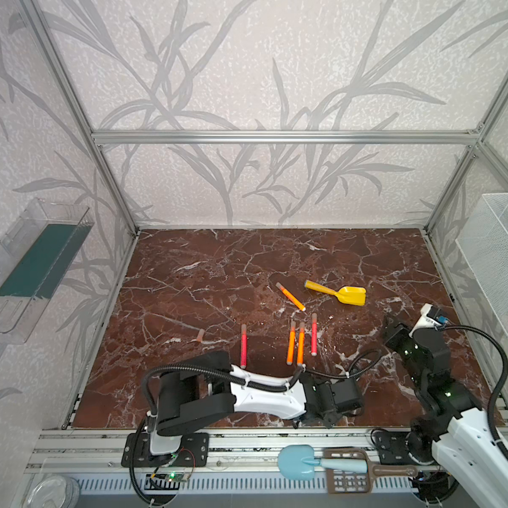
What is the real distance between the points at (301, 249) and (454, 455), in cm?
74.2
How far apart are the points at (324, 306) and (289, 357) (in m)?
0.212
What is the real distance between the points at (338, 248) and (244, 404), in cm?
81.1
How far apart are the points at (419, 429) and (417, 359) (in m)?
0.171
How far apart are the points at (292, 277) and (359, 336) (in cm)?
29.4
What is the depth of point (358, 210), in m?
1.230
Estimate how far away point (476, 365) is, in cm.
89.4
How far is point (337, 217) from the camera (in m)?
1.257
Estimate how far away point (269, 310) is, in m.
1.005
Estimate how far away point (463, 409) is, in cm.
56.5
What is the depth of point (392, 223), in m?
1.288
